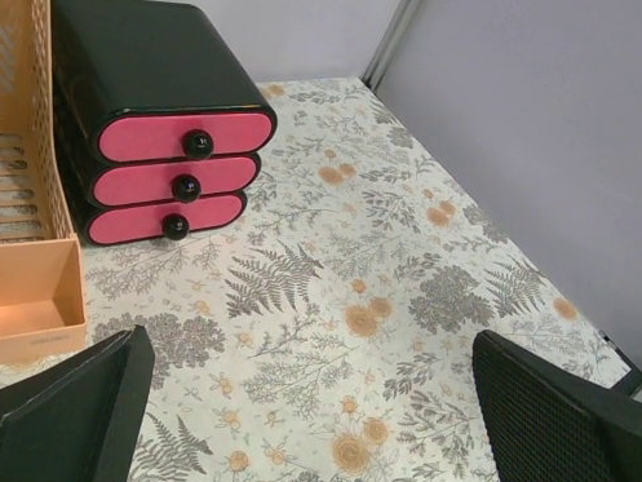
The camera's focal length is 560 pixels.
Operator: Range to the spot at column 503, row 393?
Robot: I'd say 12.2 cm.
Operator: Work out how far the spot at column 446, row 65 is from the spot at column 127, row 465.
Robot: Close to 100.1 cm.
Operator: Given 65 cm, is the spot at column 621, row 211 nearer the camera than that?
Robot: no
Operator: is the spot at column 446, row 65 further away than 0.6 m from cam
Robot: yes
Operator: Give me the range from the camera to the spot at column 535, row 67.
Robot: I'd estimate 90.4 cm.
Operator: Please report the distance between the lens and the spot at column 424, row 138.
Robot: 109.0 cm.
